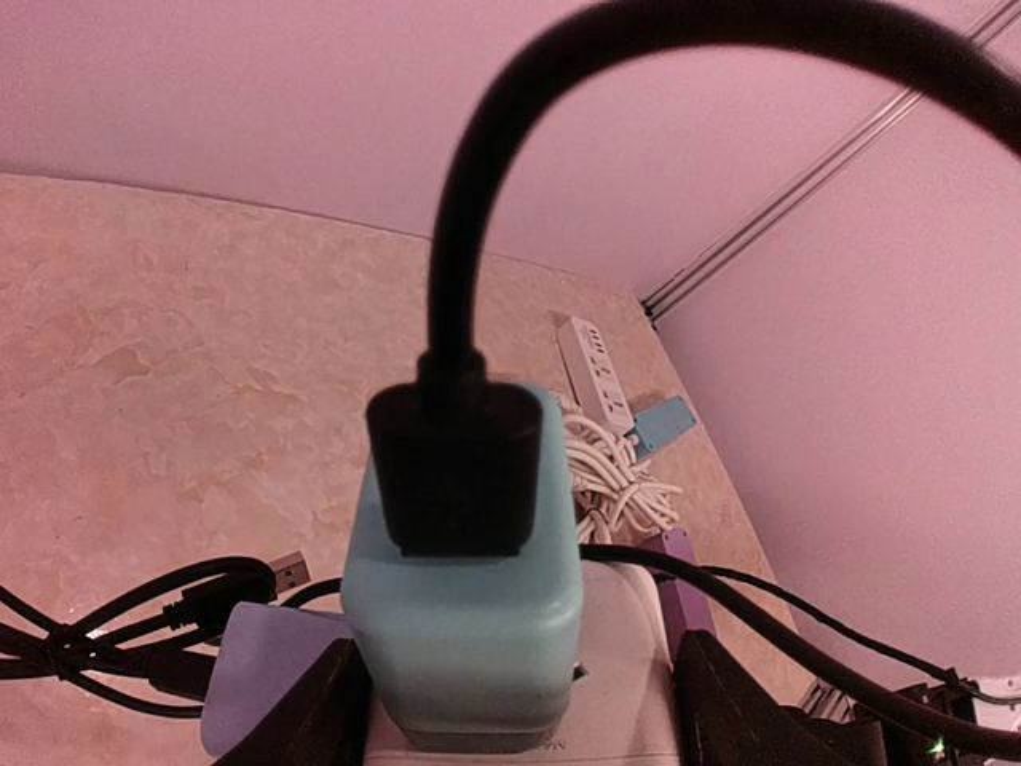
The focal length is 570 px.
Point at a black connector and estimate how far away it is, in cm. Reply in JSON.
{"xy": [458, 461], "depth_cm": 5.5}
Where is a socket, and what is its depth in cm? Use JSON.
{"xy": [597, 386], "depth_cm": 63.7}
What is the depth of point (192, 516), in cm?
31.7
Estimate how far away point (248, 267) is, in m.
0.45
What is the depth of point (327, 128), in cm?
46.5
